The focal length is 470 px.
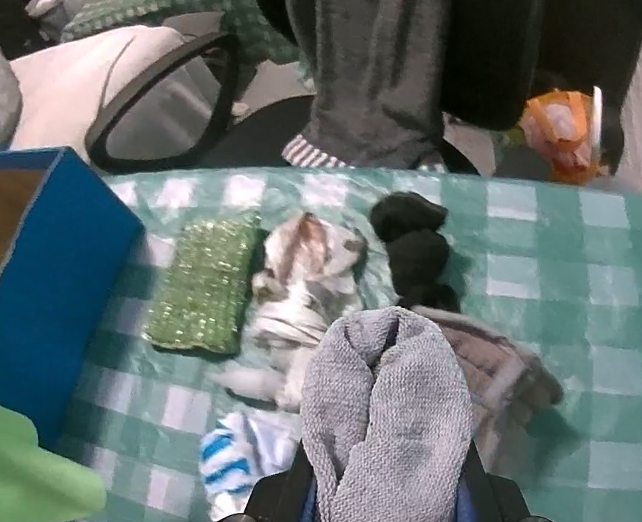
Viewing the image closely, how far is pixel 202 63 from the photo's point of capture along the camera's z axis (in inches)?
52.21

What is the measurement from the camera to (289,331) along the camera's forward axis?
271 mm

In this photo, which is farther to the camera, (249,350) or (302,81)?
(302,81)

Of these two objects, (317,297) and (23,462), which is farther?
(317,297)

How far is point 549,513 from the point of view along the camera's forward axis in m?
0.214

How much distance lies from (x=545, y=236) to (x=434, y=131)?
32.5 centimetres

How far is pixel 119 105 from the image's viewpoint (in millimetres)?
634

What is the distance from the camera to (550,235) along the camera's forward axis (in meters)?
0.298

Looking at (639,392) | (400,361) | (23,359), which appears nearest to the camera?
(400,361)

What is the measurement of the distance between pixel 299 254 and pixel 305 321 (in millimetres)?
53

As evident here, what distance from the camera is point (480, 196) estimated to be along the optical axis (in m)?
0.325

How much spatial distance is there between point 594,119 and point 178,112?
1025 mm

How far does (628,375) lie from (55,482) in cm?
32.8

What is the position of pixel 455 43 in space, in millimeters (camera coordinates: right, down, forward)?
(147, -261, 497)

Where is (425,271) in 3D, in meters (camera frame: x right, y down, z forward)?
(0.062, 0.006, 0.278)

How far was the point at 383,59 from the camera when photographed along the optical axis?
0.567 metres

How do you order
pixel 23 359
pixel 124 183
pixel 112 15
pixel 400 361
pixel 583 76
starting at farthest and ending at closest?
pixel 112 15, pixel 583 76, pixel 124 183, pixel 23 359, pixel 400 361

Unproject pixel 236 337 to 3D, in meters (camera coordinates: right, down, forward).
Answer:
(-0.058, 0.051, 0.315)

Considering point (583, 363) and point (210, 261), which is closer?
point (583, 363)

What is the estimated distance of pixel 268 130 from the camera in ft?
2.434

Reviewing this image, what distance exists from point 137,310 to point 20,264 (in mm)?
107

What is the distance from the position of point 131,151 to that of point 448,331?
107.5 centimetres

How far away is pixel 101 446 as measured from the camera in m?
0.308
